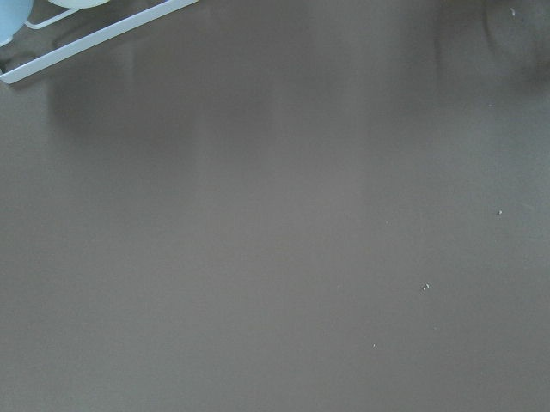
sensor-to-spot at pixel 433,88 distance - 33.9 cm
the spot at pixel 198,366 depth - 31.6 cm
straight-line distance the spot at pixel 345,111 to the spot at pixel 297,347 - 19.8 cm
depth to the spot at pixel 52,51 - 32.1 cm
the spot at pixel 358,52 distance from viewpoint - 33.9 cm
